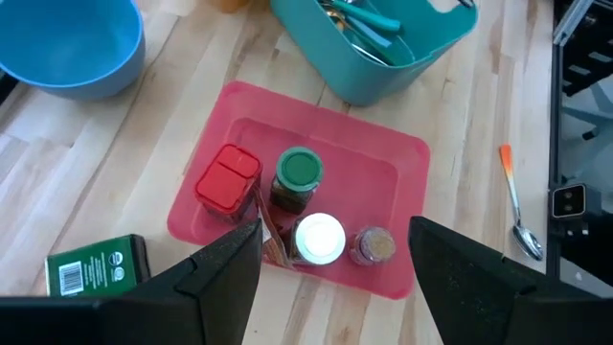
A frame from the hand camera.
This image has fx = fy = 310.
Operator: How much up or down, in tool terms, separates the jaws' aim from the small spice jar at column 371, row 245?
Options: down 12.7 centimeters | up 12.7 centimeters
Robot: down 12.7 centimeters
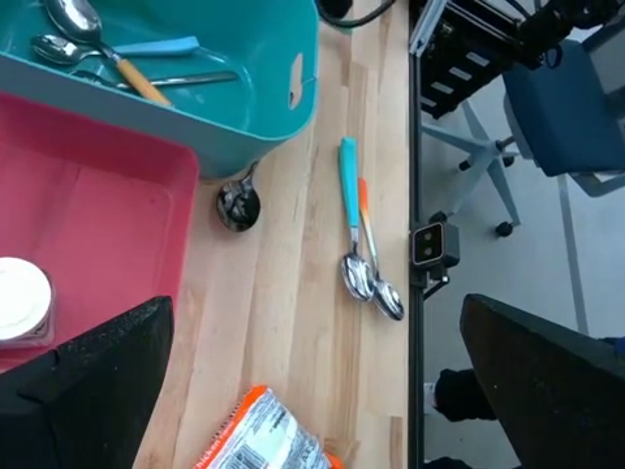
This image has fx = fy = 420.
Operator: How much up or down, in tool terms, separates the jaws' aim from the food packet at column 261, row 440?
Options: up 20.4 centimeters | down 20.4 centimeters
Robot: down 20.4 centimeters
